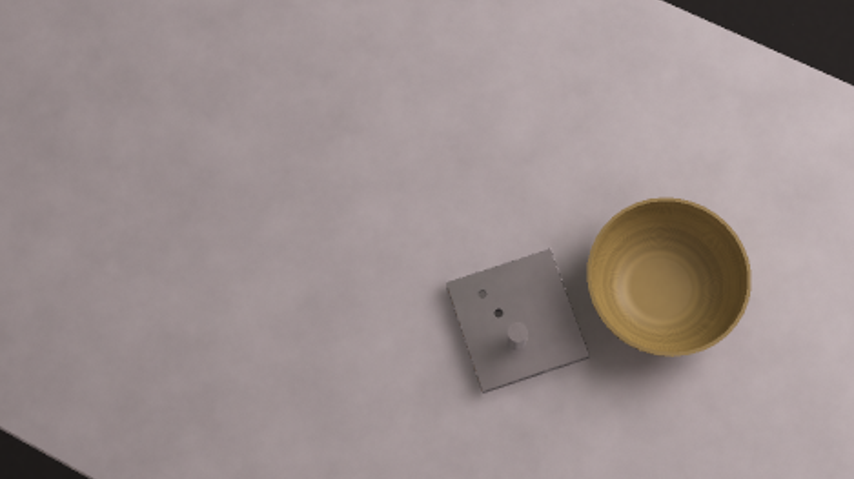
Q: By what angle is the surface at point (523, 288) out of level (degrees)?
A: 0
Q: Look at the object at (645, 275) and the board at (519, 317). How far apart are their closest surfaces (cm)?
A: 2
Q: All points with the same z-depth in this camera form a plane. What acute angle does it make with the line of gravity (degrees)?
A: 72
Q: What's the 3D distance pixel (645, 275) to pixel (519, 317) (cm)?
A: 11
